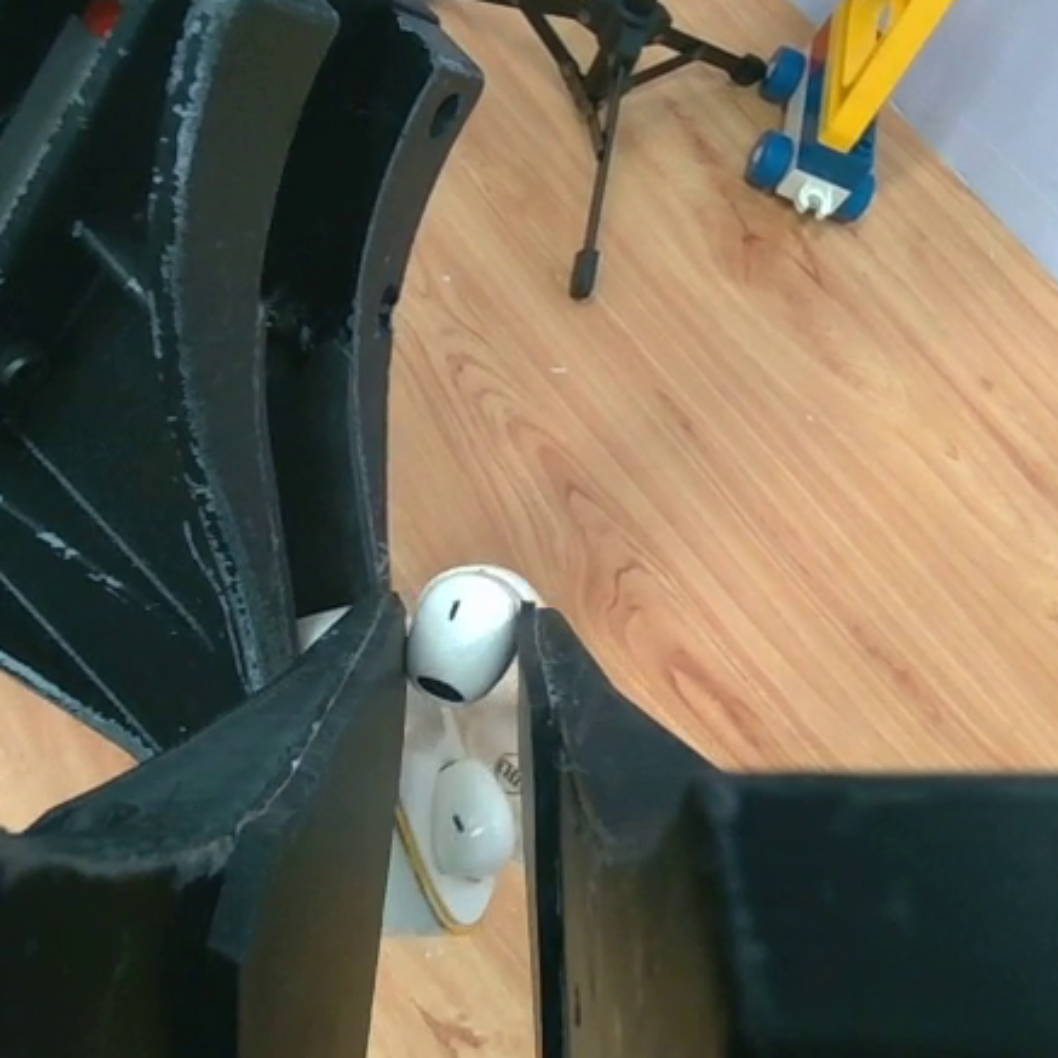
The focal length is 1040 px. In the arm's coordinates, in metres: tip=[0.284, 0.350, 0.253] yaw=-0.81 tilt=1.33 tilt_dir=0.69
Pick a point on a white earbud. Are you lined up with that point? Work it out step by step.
White earbud: at (468, 805)
Where the gripper would land if lowered vertically: (456, 621)
Error right in the image ≈ 0.005 m
Error up in the image ≈ -0.024 m
Image right, in the arm's axes = (cos(yaw), sin(yaw)) = (cos(-0.81), sin(-0.81)) = (0.689, -0.724)
Image up, in the arm's axes = (-sin(yaw), cos(yaw)) = (0.724, 0.689)
Move = error right × image right + error up × image up = 0.005 × (0.689, -0.724) + (-0.024) × (0.724, 0.689) = (-0.014, -0.020) m
New position = tip + move = (0.284, 0.350) + (-0.014, -0.020) = (0.270, 0.330) m
Length of the move = √((-0.014)² + (-0.020)²) = 0.024 m
Lined up (within 0.02 m)? 0.024 ≥ 0.02, so no
